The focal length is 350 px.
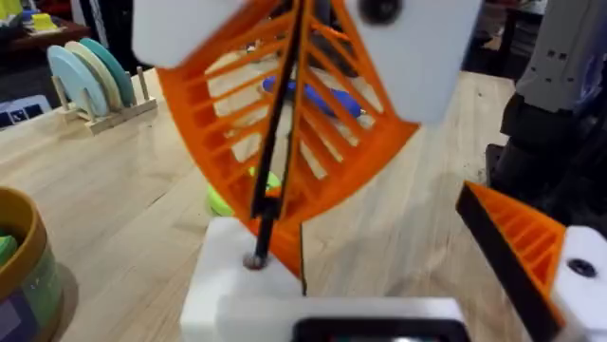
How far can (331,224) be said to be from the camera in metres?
0.402

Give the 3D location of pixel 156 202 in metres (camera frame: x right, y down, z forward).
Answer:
(-0.173, 0.034, 0.416)

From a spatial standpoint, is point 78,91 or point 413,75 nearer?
point 413,75

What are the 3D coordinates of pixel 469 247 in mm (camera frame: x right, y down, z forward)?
(189, 81, 386)

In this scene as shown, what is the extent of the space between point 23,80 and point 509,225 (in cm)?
166.2

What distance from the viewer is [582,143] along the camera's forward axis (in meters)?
0.384

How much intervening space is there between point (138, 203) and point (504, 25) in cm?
198.6

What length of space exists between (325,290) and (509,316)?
0.170m

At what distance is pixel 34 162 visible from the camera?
466mm

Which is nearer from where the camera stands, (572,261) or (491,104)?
(572,261)

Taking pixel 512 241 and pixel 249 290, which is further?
pixel 512 241

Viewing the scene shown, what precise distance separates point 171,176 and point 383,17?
16.23 inches

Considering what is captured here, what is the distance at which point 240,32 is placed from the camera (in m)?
0.116

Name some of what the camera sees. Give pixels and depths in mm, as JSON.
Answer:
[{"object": "holder", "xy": [122, 116], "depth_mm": 567}, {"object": "dish rack", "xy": [101, 123], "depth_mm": 539}]

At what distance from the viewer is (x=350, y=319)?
84mm

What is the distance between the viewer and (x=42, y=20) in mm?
1350

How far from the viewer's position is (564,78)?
35.3 centimetres

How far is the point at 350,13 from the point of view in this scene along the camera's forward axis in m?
0.101
